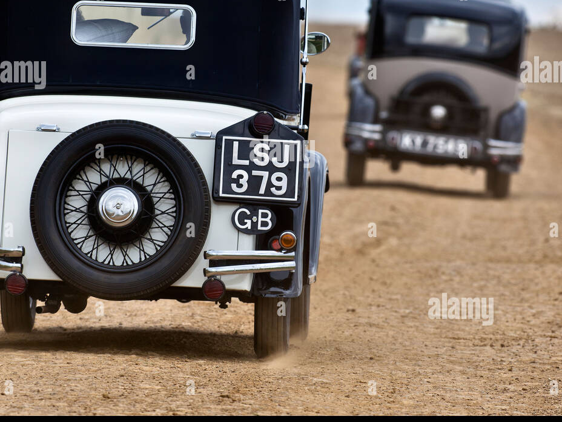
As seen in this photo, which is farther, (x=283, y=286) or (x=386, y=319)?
(x=386, y=319)

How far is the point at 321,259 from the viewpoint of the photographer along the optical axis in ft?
37.0

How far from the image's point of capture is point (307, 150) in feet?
20.7

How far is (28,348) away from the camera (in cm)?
641

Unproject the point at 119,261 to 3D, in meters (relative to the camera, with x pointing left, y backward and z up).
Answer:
(0.79, -5.82, -0.24)

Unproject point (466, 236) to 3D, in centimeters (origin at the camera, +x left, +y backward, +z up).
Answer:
(-204, -1315, -28)

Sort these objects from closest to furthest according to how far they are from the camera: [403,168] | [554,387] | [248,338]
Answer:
[554,387]
[248,338]
[403,168]

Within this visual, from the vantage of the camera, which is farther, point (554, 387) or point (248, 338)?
point (248, 338)

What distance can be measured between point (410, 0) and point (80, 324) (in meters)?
9.43

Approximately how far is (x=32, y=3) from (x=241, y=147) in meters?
1.53

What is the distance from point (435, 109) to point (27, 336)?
31.2ft

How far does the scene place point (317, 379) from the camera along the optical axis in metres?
5.98

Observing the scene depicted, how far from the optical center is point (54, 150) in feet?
18.7

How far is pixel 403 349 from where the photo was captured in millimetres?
7375

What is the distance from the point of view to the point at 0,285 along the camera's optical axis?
6107 millimetres

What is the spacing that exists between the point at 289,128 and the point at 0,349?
195cm

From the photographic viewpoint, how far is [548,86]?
46224 millimetres

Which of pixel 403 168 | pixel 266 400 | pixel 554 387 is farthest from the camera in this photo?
pixel 403 168

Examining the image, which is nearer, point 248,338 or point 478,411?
point 478,411

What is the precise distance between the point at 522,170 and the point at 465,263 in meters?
11.0

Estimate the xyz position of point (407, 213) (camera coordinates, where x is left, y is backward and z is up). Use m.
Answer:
(-1.57, -14.82, -0.03)

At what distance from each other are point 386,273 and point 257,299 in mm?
4554

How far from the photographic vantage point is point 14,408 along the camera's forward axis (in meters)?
4.82
